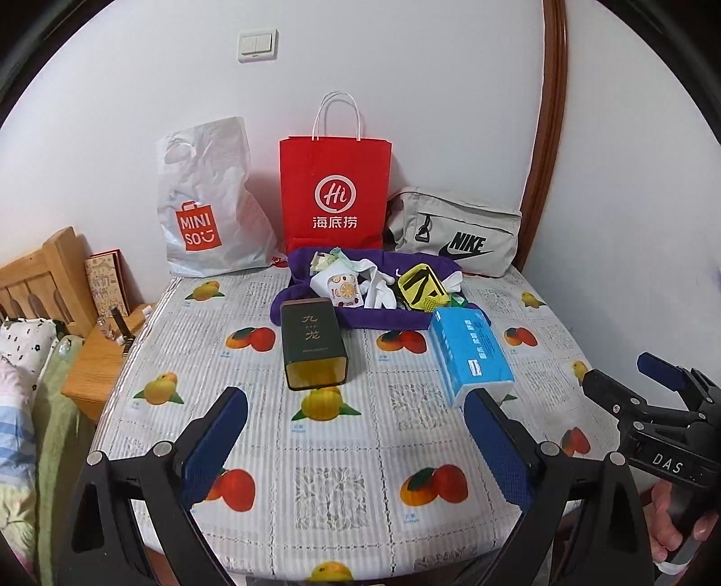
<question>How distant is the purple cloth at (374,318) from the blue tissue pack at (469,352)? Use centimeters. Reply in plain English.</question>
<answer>distance from the blue tissue pack at (469,352) to the purple cloth at (374,318) is roughly 16.3 cm</answer>
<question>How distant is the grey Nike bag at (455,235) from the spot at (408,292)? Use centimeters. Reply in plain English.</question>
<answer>distance from the spot at (408,292) to the grey Nike bag at (455,235) is roughly 20.2 cm</answer>
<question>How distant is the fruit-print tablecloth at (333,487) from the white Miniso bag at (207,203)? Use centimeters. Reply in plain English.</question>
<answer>distance from the white Miniso bag at (207,203) to the fruit-print tablecloth at (333,487) is roughly 48.6 cm</answer>
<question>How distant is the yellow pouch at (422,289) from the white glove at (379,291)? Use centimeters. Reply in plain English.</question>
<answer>distance from the white glove at (379,291) to the yellow pouch at (422,289) is roughly 8.0 cm</answer>
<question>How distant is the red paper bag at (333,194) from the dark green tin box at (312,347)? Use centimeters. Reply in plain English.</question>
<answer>distance from the dark green tin box at (312,347) to the red paper bag at (333,194) is roughly 35.1 cm</answer>
